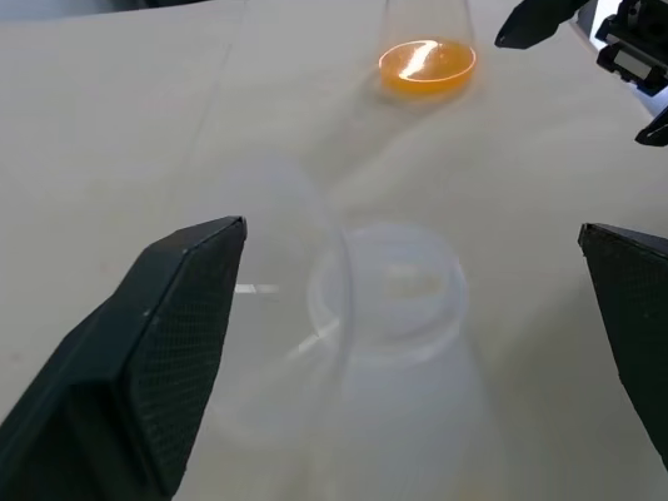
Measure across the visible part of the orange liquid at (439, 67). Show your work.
True size ≈ 8.6 cm
Opposite edges: (379, 67), (473, 67)
Apparent size = 473 - 379 = 94 px
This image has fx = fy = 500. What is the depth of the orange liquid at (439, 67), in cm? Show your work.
Depth = focal length × true size / apparent size = 500 × 8.6 / 94 = 45.7 cm
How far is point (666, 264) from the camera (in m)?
0.073
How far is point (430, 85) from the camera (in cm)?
44.9
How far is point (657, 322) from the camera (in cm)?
7.5
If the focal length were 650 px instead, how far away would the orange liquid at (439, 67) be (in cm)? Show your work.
Depth = focal length × true size / apparent size = 650 × 8.6 / 94 = 59.5 cm
